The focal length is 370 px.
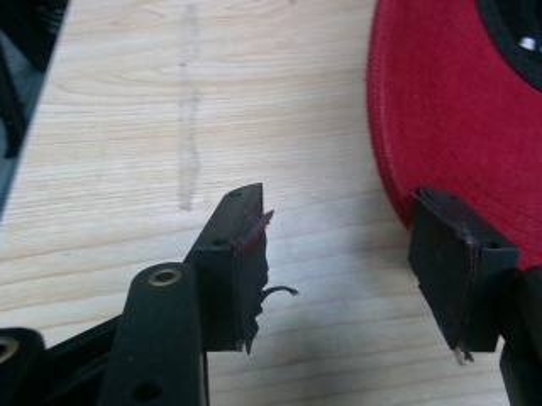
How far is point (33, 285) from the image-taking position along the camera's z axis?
14.9 centimetres

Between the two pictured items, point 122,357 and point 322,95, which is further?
point 322,95

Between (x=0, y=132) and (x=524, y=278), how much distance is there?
1379 mm

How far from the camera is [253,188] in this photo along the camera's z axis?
0.343 feet

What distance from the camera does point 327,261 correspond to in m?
0.136

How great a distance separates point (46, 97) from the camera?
0.205 metres

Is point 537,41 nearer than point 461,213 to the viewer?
No

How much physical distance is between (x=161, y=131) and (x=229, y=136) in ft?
0.111

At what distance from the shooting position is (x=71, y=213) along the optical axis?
164mm

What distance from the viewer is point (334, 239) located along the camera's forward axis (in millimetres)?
141

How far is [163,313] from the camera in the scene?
63mm

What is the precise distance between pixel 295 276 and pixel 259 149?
0.203 feet

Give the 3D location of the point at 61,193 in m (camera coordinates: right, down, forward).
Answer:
(-0.092, -0.004, 0.170)

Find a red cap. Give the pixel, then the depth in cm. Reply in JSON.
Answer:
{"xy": [530, 159], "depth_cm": 13.9}

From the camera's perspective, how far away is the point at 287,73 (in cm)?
19.0

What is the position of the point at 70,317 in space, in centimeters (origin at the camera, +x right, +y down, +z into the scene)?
(-7.3, 4.2, 14.0)

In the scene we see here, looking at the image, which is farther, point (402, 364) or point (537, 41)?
point (537, 41)

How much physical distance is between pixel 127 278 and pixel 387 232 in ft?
0.330
